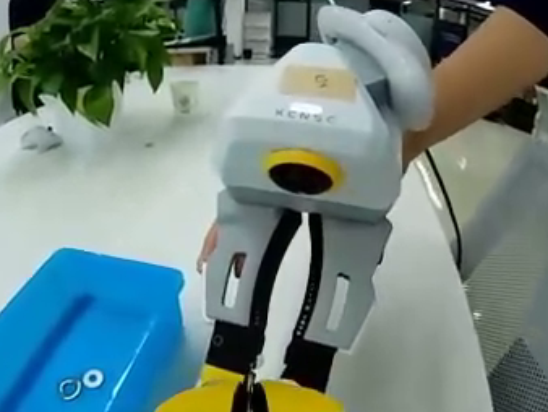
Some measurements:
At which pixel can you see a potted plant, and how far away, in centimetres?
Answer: (83, 42), 42.1 cm
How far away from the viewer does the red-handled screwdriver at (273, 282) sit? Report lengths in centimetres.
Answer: No red-handled screwdriver visible
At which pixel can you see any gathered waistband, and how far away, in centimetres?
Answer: Not visible
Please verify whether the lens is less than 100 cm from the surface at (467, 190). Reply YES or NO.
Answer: NO
